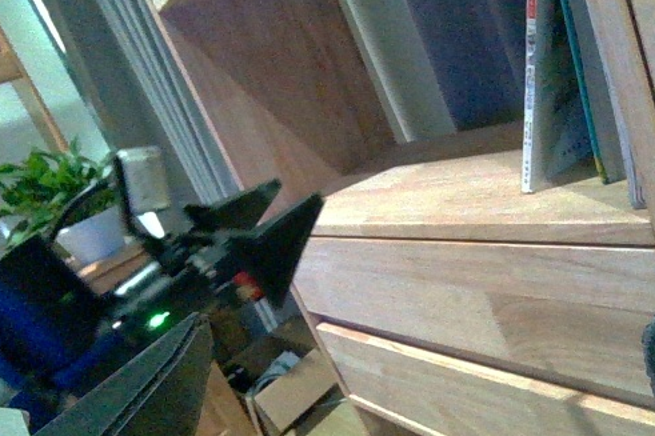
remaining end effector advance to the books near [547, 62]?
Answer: Looks like 34 centimeters.
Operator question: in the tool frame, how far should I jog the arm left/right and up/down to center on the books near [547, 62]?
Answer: The gripper should go 12 centimeters to the right and 3 centimeters down.
